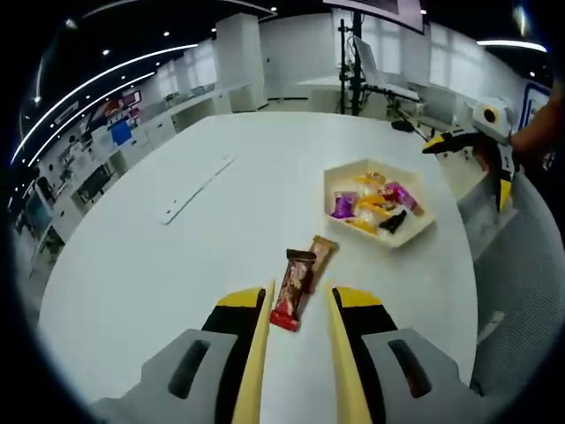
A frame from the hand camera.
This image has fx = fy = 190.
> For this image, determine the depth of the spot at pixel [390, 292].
20.1 cm
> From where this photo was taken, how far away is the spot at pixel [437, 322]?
15.4 cm
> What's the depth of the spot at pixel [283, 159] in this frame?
46.0 cm
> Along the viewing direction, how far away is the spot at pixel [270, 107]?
391.1 cm
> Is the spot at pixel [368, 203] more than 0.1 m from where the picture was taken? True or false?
true
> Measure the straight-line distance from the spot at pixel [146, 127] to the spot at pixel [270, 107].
305.8 cm
